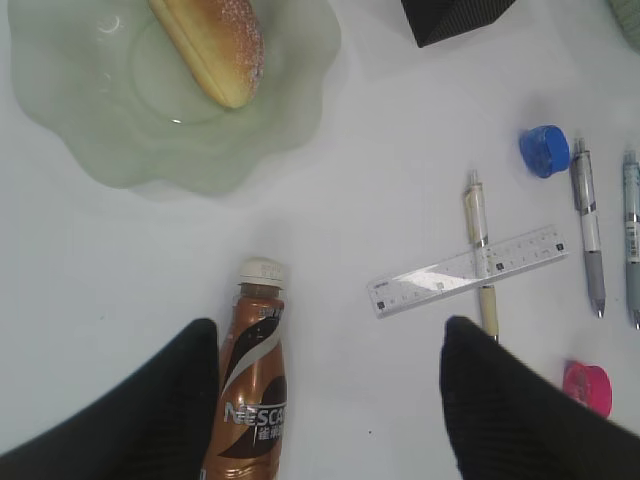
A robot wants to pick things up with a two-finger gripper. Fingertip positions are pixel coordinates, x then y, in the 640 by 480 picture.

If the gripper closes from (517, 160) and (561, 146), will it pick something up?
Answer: Yes

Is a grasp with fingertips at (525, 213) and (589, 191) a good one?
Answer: No

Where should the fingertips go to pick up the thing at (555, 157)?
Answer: [[511, 176], [575, 155]]

